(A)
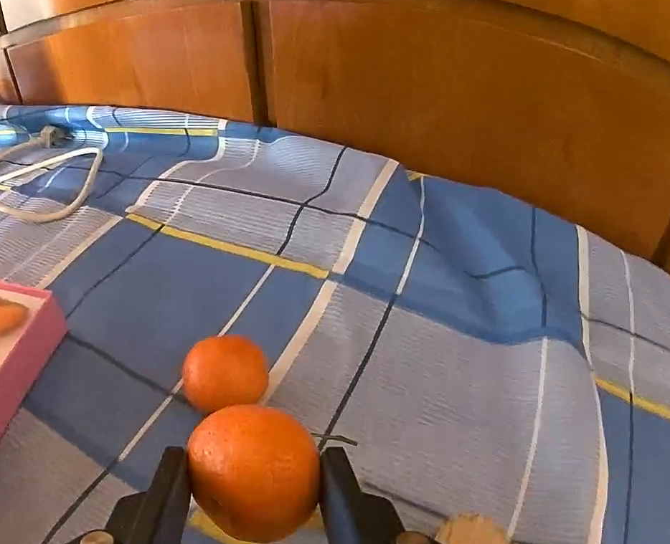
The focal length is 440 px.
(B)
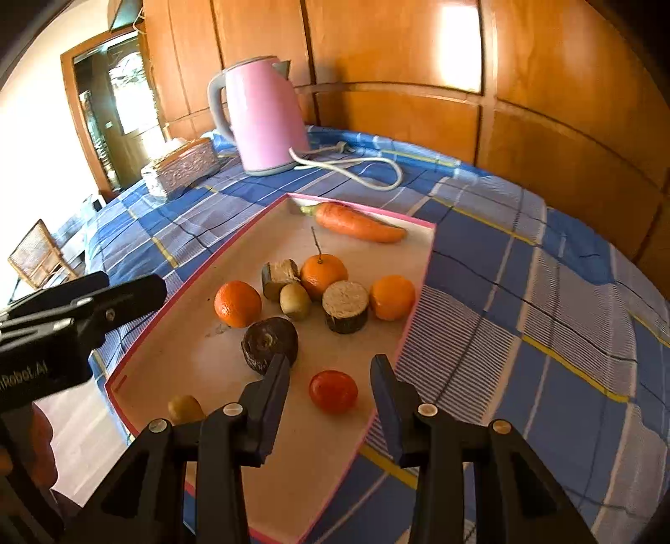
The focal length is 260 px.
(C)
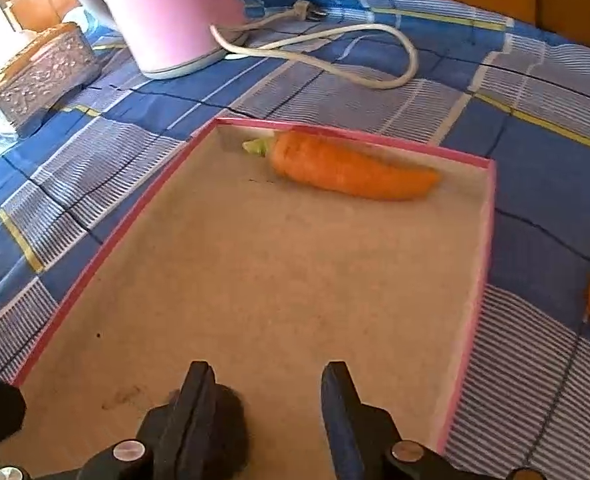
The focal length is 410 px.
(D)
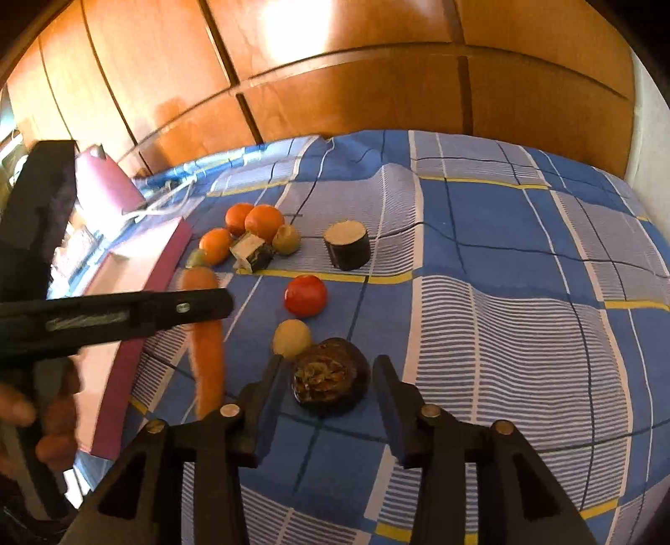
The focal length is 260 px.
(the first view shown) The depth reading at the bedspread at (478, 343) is 23.6 centimeters.
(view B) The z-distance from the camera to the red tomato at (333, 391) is 15.2 centimeters.
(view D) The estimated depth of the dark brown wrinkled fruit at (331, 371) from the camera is 12.6 centimeters.
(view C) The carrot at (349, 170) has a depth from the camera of 23.5 centimeters.
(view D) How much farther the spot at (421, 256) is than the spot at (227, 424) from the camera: 10.5 centimeters.
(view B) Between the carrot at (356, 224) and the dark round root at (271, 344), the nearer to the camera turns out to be the dark round root.
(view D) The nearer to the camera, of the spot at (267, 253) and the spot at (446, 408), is the spot at (446, 408).
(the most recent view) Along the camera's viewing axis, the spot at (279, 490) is 10.7 centimeters out.
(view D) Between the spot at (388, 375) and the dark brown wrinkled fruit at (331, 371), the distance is 3.7 centimeters.
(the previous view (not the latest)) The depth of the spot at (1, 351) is 22.0 centimeters.
